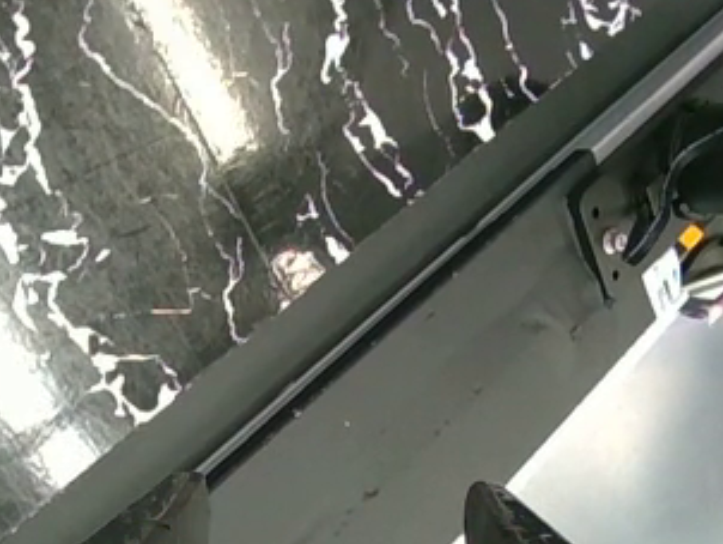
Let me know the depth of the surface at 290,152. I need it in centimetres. 39.7 cm from the camera.
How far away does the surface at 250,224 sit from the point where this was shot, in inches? I'd say 15.2 in.
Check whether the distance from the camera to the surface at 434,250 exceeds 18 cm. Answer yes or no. yes
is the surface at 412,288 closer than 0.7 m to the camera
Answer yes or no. yes
